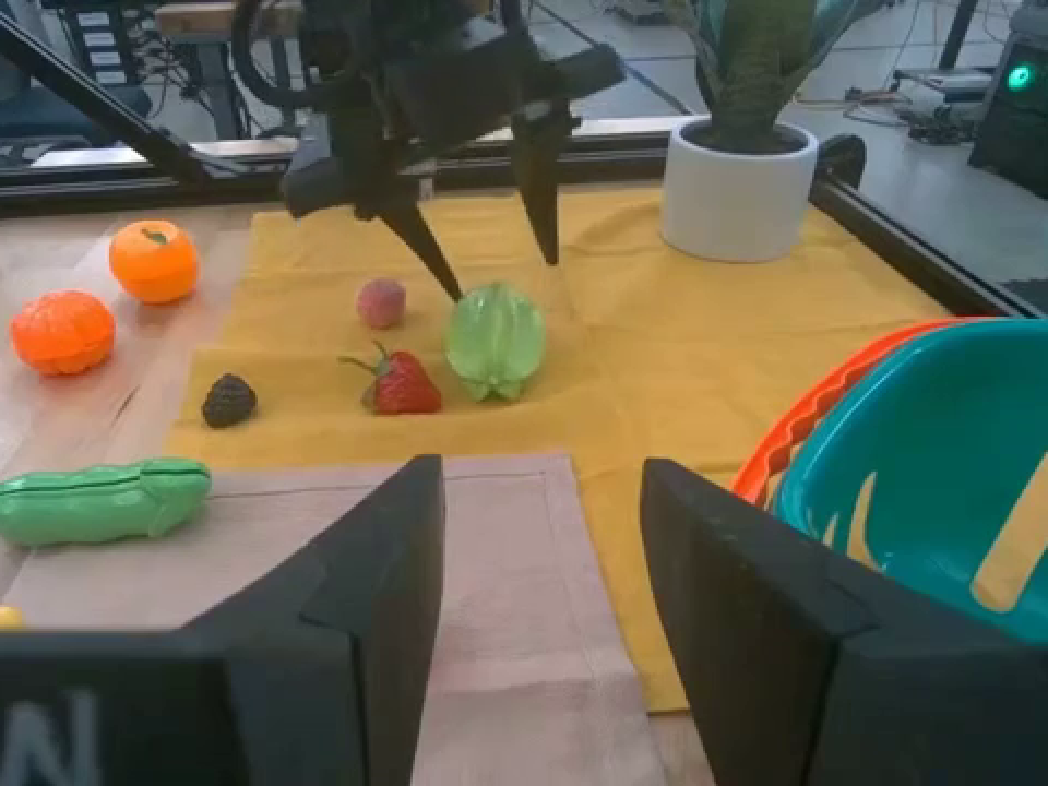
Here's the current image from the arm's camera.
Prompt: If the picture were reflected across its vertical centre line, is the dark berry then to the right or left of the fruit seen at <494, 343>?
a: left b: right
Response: b

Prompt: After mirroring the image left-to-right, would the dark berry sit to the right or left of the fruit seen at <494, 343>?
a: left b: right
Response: b

